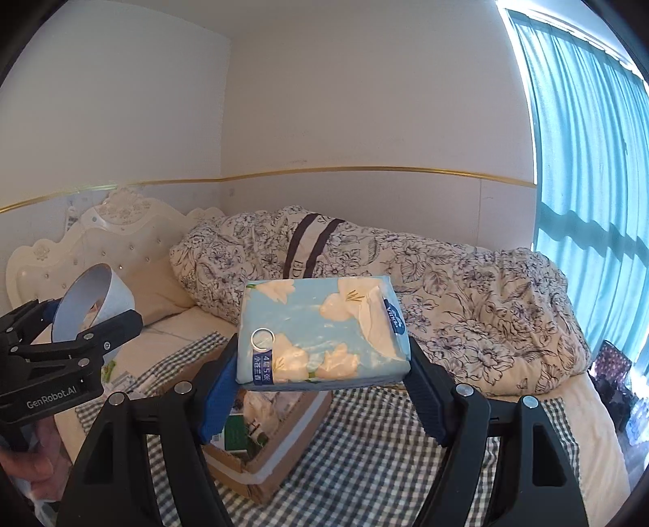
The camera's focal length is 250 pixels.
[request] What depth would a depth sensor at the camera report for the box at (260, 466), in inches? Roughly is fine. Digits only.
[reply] 9
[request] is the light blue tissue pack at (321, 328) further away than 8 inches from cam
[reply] No.
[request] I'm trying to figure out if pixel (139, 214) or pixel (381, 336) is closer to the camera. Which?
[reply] pixel (381, 336)
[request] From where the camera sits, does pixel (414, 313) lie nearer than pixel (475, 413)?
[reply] No.
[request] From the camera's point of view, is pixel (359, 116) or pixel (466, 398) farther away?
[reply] pixel (359, 116)
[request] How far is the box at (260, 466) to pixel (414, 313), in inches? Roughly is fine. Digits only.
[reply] 22
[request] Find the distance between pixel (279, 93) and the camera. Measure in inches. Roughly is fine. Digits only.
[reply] 53
